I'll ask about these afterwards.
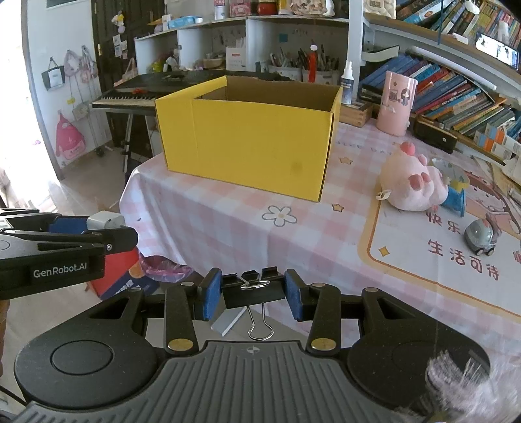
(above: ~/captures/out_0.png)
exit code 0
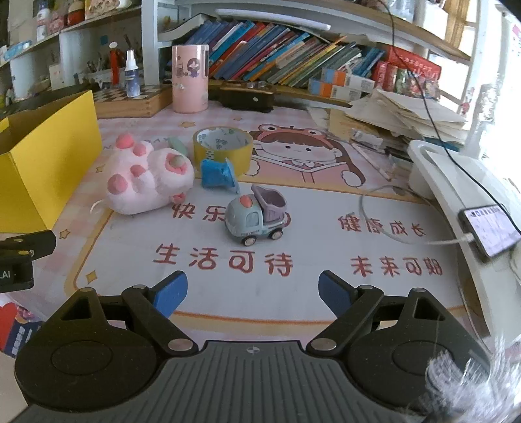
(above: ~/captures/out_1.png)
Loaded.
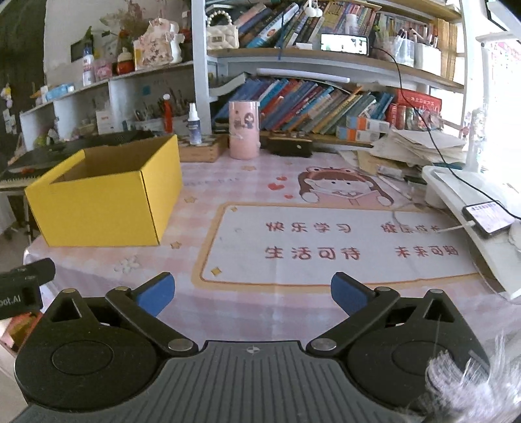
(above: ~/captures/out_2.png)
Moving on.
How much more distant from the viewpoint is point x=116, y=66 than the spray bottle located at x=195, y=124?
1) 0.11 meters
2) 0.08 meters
1) 0.11 meters
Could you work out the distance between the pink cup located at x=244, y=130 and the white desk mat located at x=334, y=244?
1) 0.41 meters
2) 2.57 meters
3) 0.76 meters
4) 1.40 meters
1) 0.41 meters
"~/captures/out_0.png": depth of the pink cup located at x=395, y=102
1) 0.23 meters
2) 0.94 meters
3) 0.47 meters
3) 0.47 meters
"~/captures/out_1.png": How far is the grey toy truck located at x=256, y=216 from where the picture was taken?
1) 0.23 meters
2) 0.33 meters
1) 0.23 meters
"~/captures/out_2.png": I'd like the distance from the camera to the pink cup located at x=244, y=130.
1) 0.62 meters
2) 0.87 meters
1) 0.62 meters
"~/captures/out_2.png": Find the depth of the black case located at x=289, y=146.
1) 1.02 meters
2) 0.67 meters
2) 0.67 meters
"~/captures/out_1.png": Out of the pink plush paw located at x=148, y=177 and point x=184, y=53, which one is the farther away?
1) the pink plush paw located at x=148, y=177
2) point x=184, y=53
2) point x=184, y=53
